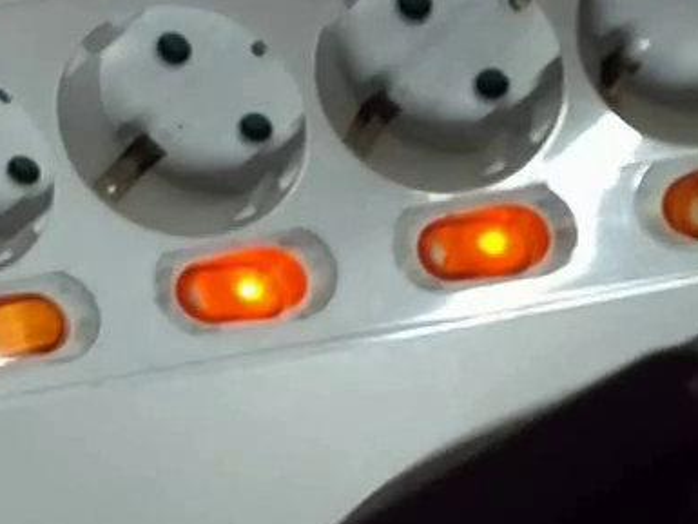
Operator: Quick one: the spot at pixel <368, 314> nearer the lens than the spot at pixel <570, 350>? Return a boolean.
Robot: True
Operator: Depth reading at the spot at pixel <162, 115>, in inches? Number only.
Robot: 9.5
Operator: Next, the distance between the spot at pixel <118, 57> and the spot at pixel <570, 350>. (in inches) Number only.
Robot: 4.4
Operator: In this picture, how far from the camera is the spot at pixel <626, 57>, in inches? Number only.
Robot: 8.6
